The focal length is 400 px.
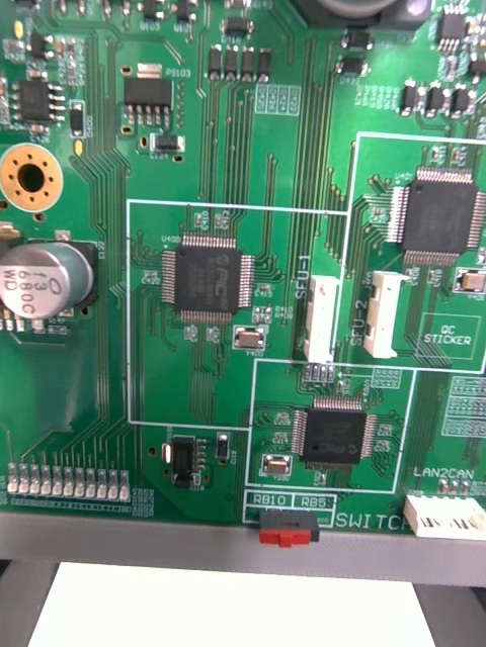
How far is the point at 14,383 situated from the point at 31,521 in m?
0.028

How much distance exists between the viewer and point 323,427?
6.6 centimetres

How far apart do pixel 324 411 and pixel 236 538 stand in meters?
0.030

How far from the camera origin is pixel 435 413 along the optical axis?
66 millimetres

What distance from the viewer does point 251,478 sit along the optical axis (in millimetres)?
70

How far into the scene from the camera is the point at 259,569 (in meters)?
0.075

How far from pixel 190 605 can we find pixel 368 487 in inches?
6.20

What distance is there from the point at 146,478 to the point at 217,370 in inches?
0.96

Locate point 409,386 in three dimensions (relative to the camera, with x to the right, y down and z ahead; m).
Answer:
(0.028, 0.010, 0.065)

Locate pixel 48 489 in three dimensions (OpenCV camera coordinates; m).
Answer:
(-0.034, 0.030, 0.071)

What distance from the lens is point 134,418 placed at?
0.222ft

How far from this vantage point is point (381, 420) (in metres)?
0.067

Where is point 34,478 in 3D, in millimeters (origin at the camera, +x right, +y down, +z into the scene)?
(-36, 28, 71)

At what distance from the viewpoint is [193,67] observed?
5.5cm

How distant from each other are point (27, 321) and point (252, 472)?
0.045 metres

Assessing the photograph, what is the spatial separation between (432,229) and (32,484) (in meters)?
0.079

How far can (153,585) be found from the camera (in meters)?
0.182

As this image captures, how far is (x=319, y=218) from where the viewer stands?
5.9 centimetres
